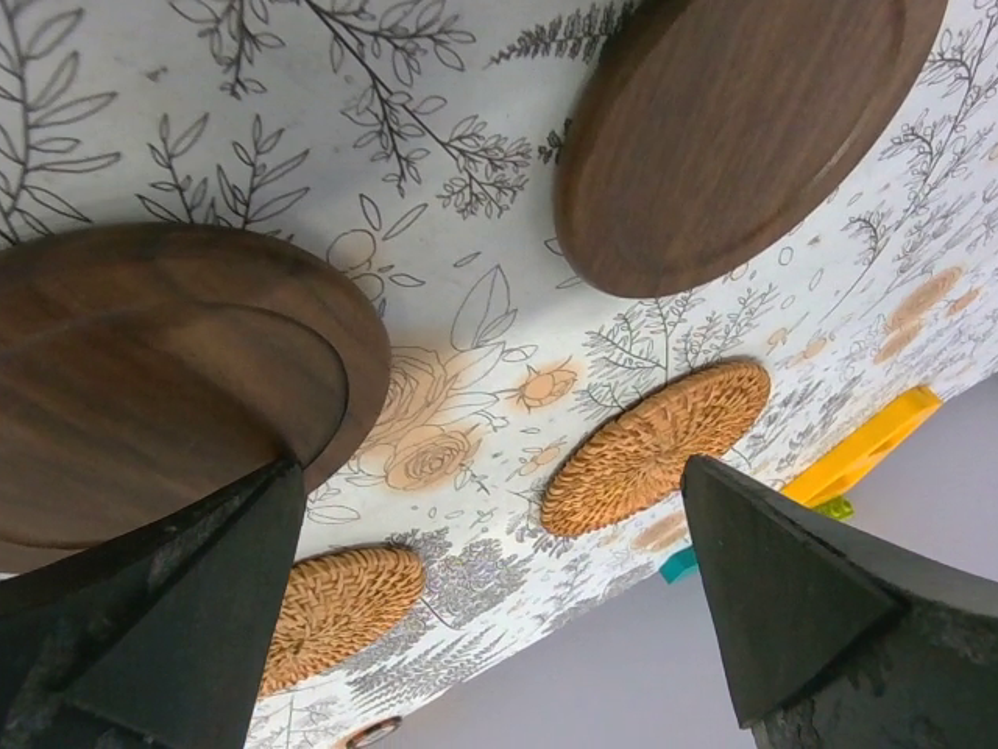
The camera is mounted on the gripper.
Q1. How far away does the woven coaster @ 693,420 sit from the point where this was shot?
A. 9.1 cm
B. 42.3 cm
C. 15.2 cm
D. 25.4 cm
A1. D

